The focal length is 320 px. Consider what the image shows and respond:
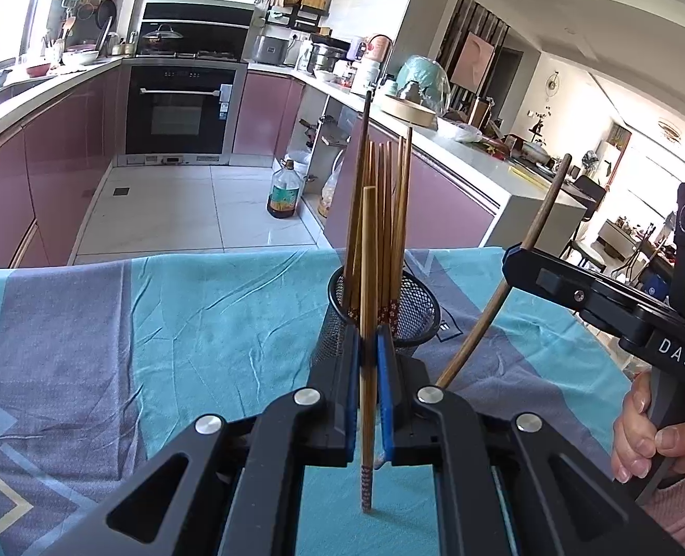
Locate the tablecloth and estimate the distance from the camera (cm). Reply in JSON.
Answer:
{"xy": [154, 333], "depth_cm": 23.5}

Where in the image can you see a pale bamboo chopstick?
(369, 239)

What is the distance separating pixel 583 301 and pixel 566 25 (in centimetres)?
368.1

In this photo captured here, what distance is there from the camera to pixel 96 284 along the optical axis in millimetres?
238

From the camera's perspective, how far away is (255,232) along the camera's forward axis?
1564 millimetres

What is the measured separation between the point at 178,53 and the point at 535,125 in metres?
4.39

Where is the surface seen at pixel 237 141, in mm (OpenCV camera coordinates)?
(-735, -912, 1962)

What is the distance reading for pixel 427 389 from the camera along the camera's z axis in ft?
0.24

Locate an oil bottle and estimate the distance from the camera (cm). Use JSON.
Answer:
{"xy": [284, 197], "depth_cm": 166.0}

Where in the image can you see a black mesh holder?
(417, 304)

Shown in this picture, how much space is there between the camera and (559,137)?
12.381ft

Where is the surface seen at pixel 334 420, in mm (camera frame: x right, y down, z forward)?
(-2, 34, 71)

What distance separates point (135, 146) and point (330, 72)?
4.415 ft

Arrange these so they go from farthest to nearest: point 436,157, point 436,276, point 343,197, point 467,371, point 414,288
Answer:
1. point 343,197
2. point 436,157
3. point 436,276
4. point 467,371
5. point 414,288

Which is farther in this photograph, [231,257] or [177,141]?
[177,141]

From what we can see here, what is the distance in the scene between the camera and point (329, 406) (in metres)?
0.07

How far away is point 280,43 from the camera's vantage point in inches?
65.15

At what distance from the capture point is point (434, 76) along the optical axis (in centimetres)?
127.5

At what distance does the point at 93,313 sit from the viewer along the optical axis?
221 mm

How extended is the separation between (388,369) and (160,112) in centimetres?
217.2

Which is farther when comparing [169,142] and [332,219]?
[169,142]
